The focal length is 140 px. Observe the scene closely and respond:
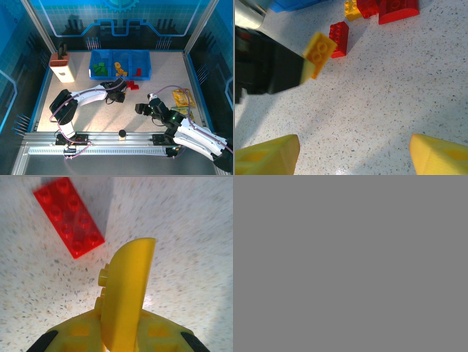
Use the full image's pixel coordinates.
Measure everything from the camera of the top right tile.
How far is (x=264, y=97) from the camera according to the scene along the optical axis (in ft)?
1.19

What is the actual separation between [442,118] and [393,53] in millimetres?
113

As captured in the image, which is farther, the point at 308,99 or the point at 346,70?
the point at 308,99

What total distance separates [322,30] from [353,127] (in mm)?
226

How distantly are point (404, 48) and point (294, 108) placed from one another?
0.24m

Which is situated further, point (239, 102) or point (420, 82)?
point (420, 82)

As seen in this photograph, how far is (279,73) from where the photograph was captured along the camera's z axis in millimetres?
159

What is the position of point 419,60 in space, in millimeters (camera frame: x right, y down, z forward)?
(94, -40, 200)

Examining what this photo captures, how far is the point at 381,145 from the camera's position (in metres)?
0.20

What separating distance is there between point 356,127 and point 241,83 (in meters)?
0.15

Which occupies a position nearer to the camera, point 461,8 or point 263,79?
point 263,79

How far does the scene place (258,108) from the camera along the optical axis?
36.5 centimetres

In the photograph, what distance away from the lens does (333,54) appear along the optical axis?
0.867 feet

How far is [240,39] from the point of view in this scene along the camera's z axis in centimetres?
12.2

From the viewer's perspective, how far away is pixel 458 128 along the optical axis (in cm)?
15.9

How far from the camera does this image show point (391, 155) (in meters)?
0.19

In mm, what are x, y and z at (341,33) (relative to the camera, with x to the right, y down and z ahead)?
(-19, -102, 261)
